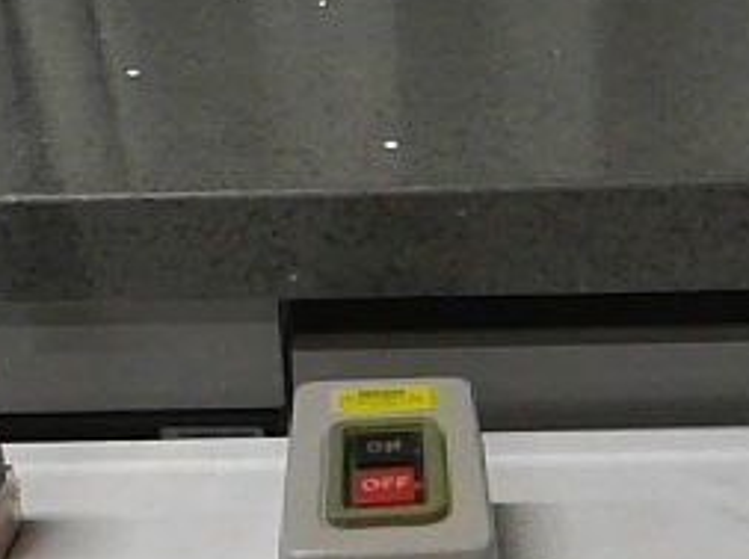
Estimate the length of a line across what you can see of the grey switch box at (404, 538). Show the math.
Real size ≈ 5.8 cm
Edges: (279, 544), (501, 534)
Size in the image = √((501 - 279)² + (544 - 534)²) = 222 px
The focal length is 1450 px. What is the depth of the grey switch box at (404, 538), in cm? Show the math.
Depth = focal length · real size / size in the image = 1450 · 5.8 / 222 = 37.9 cm
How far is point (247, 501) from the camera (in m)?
0.498
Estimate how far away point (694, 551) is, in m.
0.458
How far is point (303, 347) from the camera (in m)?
0.532
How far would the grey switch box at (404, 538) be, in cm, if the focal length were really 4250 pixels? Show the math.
Depth = focal length · real size / size in the image = 4250 · 5.8 / 222 = 111.0 cm
